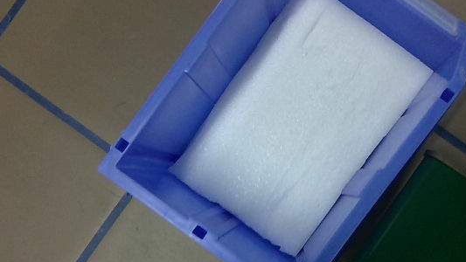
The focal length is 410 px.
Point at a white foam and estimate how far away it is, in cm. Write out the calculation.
Location: (325, 84)
Edges: (233, 212), (369, 24)
Span in pixels = √((369 - 233)² + (212 - 24)²) = 232 px
Actual span ≈ 25.1 cm
Depth = focal length × actual span / span in pixels = 410 × 25.1 / 232 = 44.4 cm
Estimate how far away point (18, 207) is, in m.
0.472
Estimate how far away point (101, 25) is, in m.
0.471
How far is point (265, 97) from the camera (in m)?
0.437
